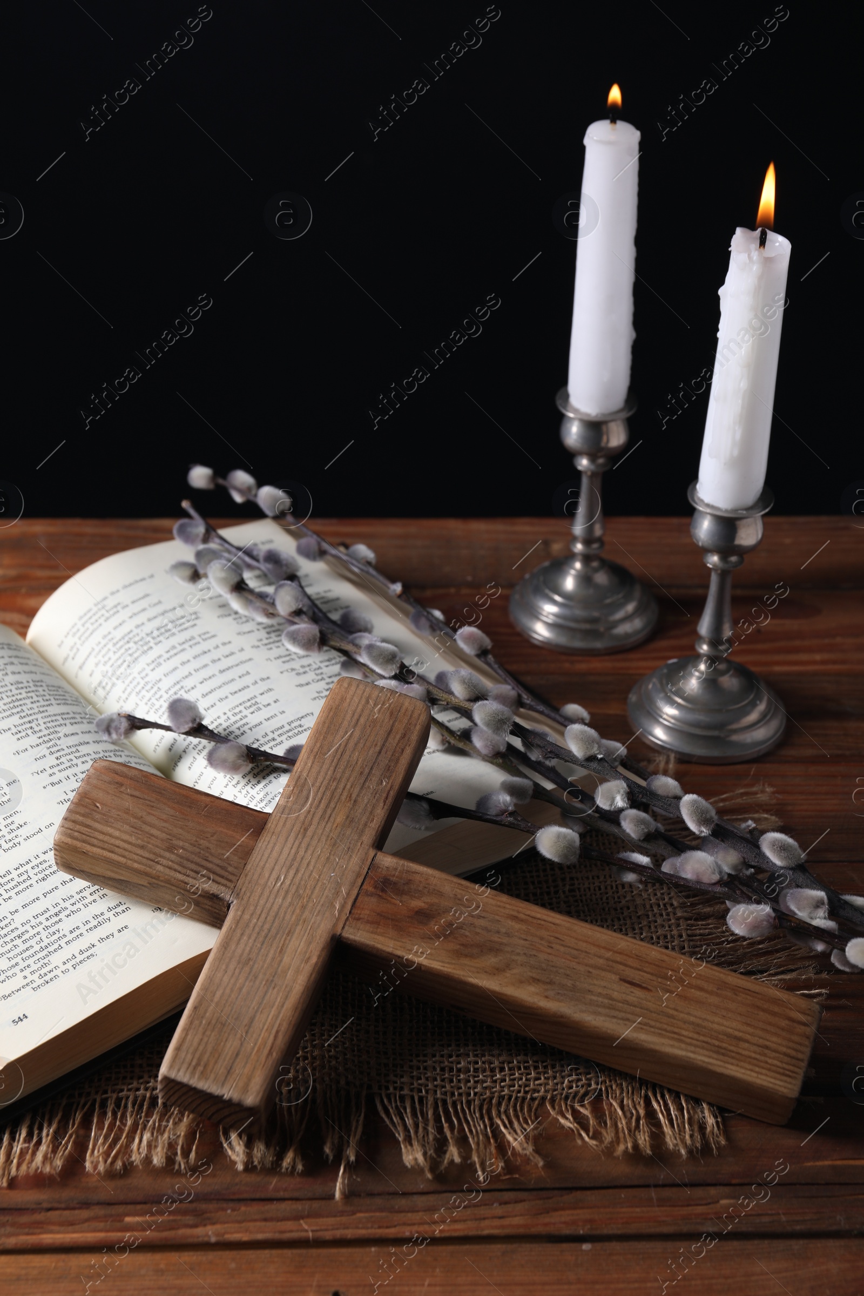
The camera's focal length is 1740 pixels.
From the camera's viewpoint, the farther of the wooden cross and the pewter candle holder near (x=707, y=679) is the pewter candle holder.
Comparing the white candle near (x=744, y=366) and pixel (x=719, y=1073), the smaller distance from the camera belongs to pixel (x=719, y=1073).
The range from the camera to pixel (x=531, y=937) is 51.4cm.
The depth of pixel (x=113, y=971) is 52.3cm.
